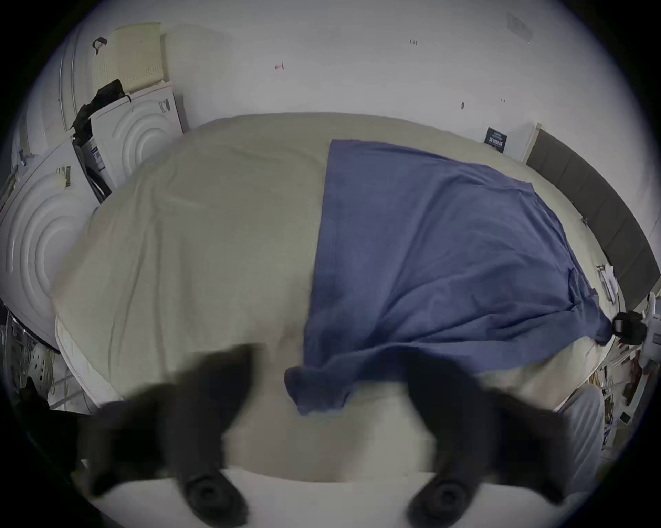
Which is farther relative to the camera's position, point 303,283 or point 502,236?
point 502,236

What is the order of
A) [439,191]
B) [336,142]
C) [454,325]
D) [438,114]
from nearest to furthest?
1. [454,325]
2. [439,191]
3. [336,142]
4. [438,114]

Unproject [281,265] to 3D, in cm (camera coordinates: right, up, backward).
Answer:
(-4.8, -0.1, -18.4)

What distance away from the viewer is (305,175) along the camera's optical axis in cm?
29.0

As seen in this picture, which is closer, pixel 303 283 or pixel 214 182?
pixel 303 283

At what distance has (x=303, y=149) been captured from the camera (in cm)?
36.4

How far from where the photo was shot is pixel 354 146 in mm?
376

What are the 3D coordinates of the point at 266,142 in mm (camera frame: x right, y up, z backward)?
(-160, 306, -407)

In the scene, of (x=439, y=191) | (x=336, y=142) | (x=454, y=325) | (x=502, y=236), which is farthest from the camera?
(x=336, y=142)

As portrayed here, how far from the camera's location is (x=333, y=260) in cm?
19.1

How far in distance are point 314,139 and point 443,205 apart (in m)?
0.337

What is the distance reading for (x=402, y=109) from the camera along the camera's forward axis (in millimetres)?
751

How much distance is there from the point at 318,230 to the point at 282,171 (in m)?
0.161

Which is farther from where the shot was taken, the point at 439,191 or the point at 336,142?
the point at 336,142

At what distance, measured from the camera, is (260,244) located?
200mm

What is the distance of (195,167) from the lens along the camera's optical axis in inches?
13.28

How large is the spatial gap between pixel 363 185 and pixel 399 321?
0.203 metres

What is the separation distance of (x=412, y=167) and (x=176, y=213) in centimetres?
42.5

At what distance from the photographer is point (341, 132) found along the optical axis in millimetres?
464

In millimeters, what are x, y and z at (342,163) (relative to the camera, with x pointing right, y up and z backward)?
(20, 181, -318)

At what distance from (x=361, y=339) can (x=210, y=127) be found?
103.4 centimetres

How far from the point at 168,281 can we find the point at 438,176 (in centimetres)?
44.9

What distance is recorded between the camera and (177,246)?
19.8 cm
